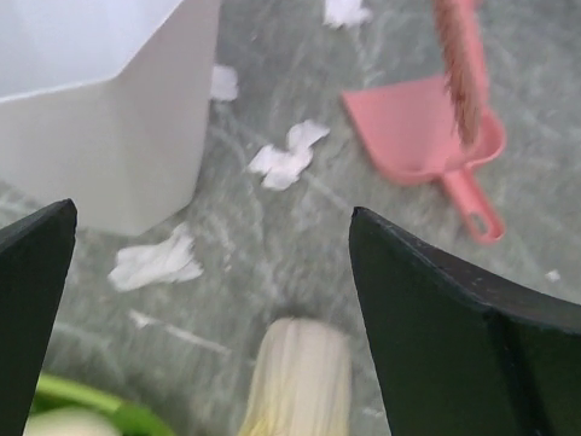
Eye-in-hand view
The sideways direction that takes the gripper toward the white bin at pixel (32, 7) is left.
In the frame, the white bin at pixel (32, 7) relative to the green bowl at pixel (137, 423) is on the left.
the on-screen vertical direction for getting the green bowl at pixel (137, 423) to the white bin at pixel (32, 7) is up
